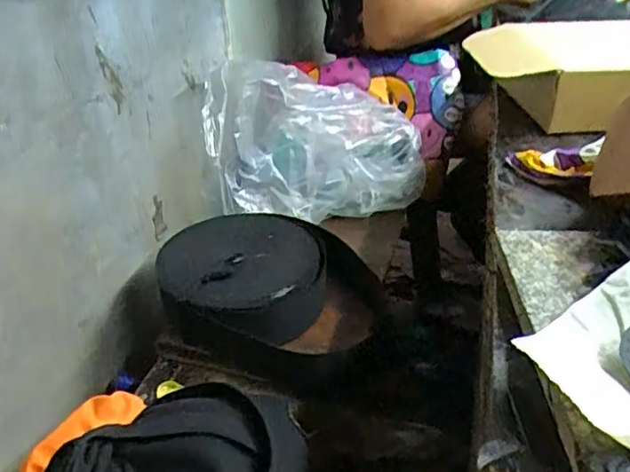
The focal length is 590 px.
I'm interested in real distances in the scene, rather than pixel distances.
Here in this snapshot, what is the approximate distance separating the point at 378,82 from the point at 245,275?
529mm

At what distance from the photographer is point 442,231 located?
1.51m

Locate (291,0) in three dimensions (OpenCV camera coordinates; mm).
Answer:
(-47, -462, 1156)

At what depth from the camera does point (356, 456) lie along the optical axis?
1.18 meters

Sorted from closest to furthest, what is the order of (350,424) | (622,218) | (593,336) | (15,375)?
1. (593,336)
2. (622,218)
3. (15,375)
4. (350,424)

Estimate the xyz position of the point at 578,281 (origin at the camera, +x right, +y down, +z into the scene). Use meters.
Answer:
(0.182, 0.032, 0.409)

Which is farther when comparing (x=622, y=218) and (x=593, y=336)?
(x=622, y=218)

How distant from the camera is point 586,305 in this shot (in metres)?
0.37

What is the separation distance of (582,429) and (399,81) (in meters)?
0.91

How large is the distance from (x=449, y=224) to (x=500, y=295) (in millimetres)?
1094

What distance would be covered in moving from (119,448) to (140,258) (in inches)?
17.92

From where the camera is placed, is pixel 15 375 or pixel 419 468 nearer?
pixel 15 375

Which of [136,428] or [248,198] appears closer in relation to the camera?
[136,428]

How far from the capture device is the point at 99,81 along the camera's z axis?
71.7 cm

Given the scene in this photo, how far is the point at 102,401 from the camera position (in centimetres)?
61.8

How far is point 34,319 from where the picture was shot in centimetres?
65.5

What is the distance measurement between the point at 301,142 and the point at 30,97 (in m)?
0.44

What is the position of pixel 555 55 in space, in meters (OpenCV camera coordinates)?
(0.377, -0.283, 0.925)

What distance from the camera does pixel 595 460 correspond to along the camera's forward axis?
0.917 ft

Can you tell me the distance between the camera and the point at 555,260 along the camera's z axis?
429mm

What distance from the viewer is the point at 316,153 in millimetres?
976

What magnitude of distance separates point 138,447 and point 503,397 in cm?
30.9

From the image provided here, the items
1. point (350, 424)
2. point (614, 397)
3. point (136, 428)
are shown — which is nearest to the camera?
point (614, 397)
